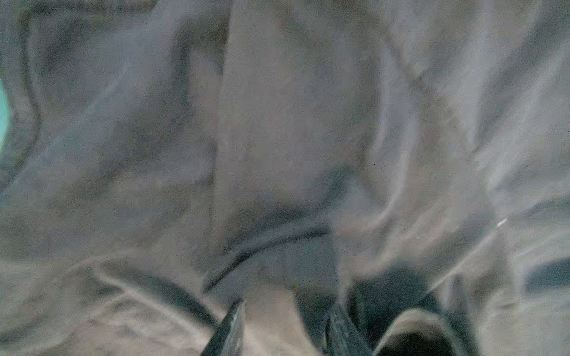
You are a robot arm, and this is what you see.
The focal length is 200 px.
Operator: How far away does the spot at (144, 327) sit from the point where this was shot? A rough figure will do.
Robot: 0.11 m
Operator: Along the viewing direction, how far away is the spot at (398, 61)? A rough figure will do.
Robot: 0.09 m
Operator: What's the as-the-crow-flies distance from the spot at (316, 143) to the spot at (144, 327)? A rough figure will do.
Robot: 0.13 m
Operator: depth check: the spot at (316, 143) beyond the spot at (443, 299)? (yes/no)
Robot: no
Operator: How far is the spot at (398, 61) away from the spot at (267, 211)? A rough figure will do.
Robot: 0.09 m
